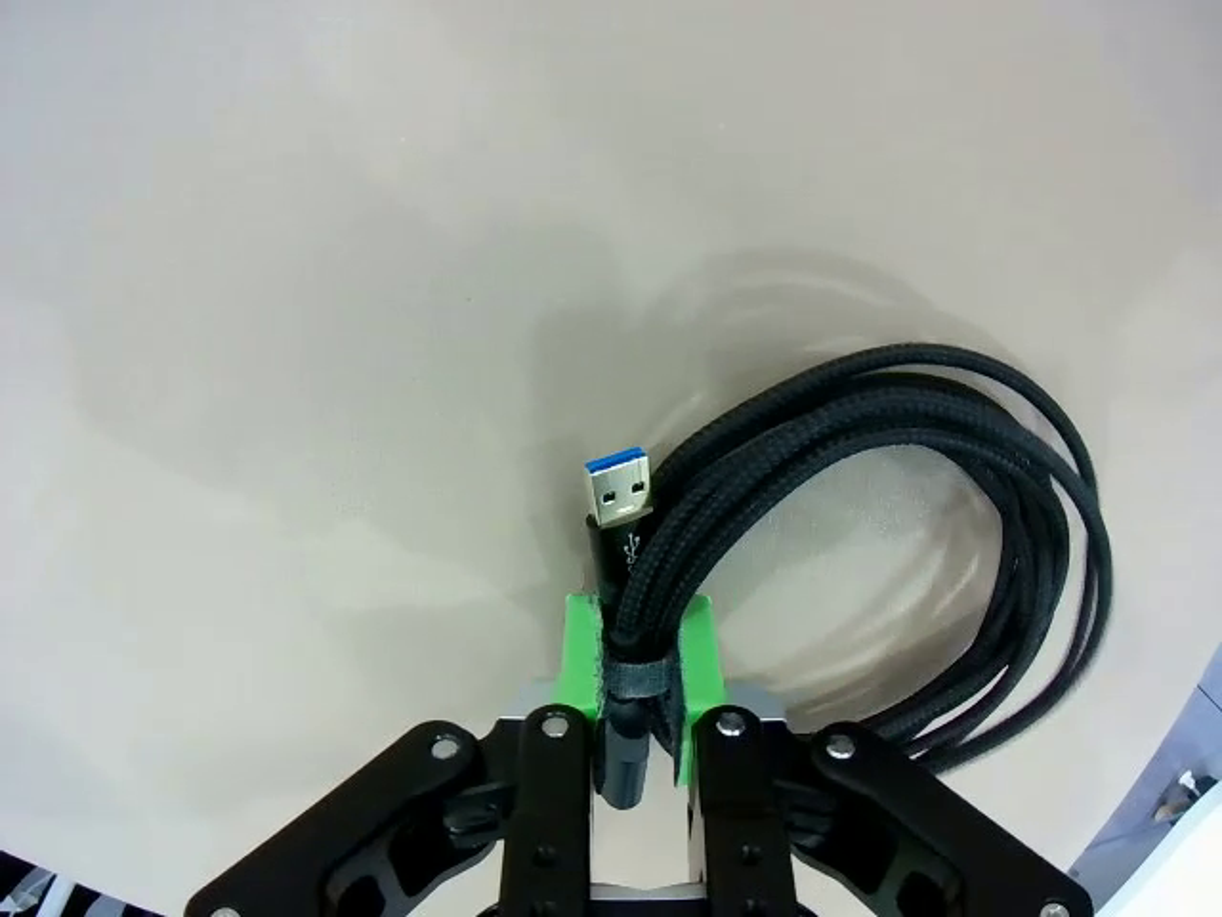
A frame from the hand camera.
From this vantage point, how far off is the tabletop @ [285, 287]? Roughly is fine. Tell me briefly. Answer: Roughly 13 centimeters from the viewpoint.
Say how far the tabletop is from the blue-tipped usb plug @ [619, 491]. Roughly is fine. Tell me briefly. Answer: Roughly 8 centimeters.
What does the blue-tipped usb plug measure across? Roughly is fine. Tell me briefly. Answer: Best guess: 1 centimeter.
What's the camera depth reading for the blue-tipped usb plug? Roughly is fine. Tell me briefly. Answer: Close to 13 centimeters.
